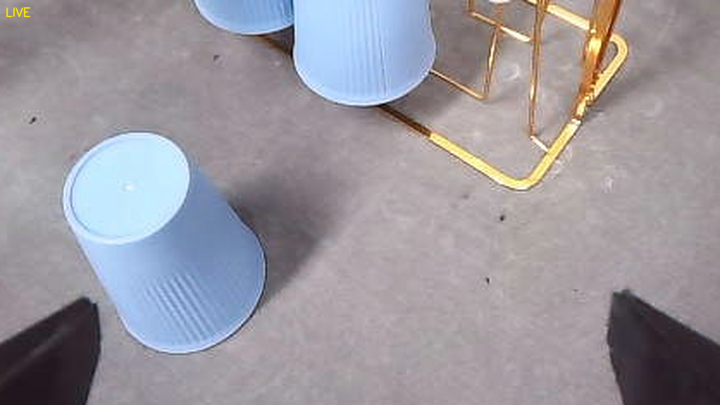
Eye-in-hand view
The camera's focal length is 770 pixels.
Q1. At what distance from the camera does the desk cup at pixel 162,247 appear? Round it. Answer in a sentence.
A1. It's roughly 34 cm from the lens.

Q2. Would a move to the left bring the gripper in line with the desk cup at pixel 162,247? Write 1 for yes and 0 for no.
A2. 1

